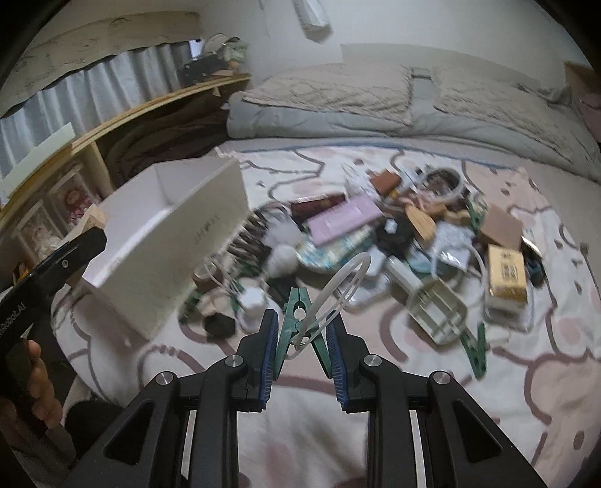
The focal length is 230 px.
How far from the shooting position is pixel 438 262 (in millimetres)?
233

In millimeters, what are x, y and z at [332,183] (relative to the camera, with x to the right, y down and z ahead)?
(61, -158, 464)

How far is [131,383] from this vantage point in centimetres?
19.7

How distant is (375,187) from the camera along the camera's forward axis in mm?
368

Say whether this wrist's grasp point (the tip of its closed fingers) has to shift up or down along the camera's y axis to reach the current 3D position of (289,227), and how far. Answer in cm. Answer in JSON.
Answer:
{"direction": "up", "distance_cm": 7.6}

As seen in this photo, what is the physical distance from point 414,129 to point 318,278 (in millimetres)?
746

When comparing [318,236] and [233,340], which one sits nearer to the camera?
[233,340]

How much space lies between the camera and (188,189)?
1.514ft

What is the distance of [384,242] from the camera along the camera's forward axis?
27.5cm

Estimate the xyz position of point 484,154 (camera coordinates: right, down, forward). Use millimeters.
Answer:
(616, -355, 547)

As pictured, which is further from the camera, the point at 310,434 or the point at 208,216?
the point at 208,216

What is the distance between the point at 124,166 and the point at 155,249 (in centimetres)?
52.5

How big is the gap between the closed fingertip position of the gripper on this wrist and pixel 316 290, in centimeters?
14.3

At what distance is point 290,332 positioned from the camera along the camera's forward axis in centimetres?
11.6

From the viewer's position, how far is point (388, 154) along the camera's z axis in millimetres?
499

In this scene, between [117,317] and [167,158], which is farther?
[167,158]

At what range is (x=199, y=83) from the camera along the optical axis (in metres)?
0.96

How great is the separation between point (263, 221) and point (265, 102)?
0.76m

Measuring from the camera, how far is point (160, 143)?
0.60 meters

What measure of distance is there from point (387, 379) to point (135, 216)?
0.57m

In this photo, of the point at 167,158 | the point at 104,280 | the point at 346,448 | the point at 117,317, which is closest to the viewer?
the point at 346,448

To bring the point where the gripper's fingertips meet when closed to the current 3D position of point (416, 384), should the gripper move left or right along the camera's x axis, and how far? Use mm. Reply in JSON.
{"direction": "right", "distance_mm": 39}

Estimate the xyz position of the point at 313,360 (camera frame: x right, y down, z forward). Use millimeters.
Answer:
(10, 97, 208)

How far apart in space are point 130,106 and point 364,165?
1112mm

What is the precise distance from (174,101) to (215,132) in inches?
10.10

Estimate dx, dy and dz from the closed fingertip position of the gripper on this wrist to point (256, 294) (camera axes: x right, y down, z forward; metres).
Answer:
(-0.050, 0.001, 0.113)

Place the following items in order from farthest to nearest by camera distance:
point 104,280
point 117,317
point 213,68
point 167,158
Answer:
point 213,68
point 167,158
point 117,317
point 104,280
